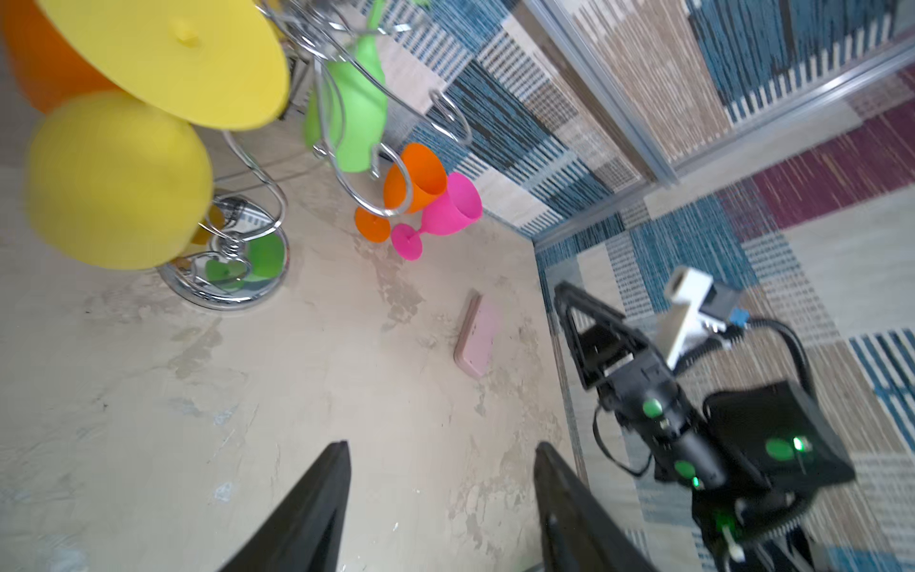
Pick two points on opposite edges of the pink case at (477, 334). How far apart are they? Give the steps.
Actual span: about 16.2 cm
Edge pixels: (467, 373), (487, 298)
Span in the image = sqrt((487 - 467)^2 + (373 - 298)^2) = 78 px
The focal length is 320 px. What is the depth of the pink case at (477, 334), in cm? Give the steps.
Distance = focal length * actual span / span in the image = 320 * 16.2 / 78 = 66.5 cm
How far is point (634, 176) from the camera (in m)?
0.801
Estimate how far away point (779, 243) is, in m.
0.613
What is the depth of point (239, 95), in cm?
12.4
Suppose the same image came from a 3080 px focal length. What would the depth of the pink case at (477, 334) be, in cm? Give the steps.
Distance = focal length * actual span / span in the image = 3080 * 16.2 / 78 = 639.7 cm
